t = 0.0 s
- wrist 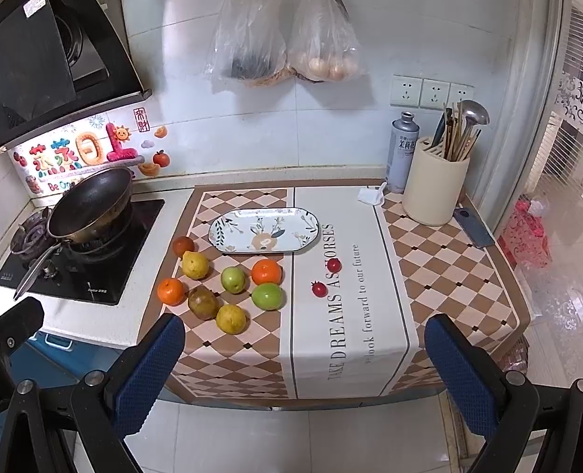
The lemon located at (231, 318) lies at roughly 513 millimetres from the camera.
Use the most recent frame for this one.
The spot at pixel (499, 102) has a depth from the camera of 656 millimetres.
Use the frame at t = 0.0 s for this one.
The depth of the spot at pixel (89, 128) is 739 millimetres.
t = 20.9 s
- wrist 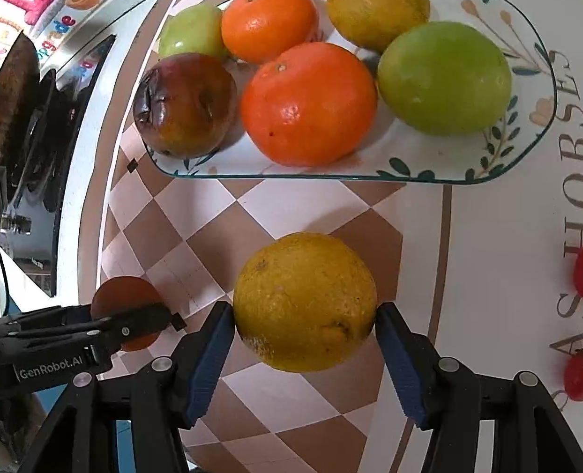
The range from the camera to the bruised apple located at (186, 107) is 129 millimetres.
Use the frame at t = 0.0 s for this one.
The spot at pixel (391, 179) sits 804 millimetres from the camera.
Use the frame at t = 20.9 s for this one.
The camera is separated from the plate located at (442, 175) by 108 millimetres.
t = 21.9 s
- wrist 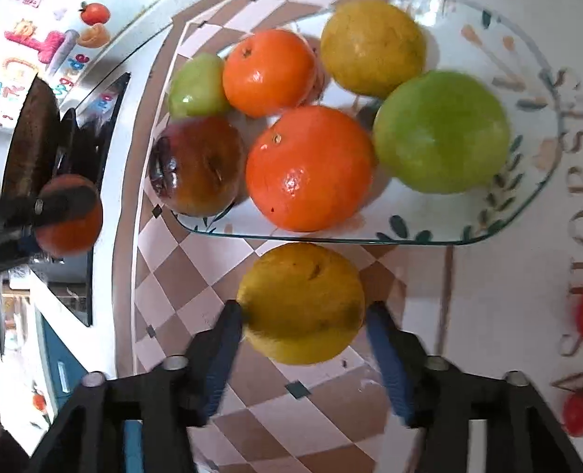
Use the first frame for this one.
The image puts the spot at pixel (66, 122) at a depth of 622 millimetres.
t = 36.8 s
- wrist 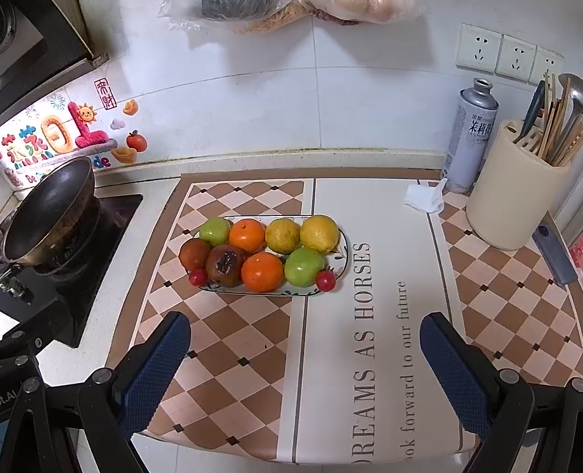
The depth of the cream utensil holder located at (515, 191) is 352 millimetres.
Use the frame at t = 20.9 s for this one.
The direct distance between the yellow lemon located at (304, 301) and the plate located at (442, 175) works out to 78 millimetres.
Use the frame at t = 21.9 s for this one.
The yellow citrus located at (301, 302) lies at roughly 108 millimetres from the camera.
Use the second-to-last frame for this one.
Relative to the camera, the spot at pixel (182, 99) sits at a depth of 175 millimetres.
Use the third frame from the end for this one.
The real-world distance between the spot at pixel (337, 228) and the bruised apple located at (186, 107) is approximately 102 millimetres.
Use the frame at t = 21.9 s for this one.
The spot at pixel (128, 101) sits 340 millimetres from the camera.
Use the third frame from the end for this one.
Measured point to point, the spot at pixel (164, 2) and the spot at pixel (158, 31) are 69 millimetres apart.
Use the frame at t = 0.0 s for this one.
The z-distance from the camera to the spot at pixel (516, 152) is 616 millimetres.
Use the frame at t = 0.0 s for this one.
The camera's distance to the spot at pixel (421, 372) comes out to 572 millimetres.
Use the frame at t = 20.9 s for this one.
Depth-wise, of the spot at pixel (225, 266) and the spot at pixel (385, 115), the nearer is the spot at pixel (385, 115).
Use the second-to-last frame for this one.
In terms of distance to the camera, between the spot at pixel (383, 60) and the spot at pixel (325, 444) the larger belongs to the spot at pixel (325, 444).
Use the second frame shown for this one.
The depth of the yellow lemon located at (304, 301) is 87 millimetres.
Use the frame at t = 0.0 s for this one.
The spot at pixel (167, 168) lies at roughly 871 millimetres from the camera.
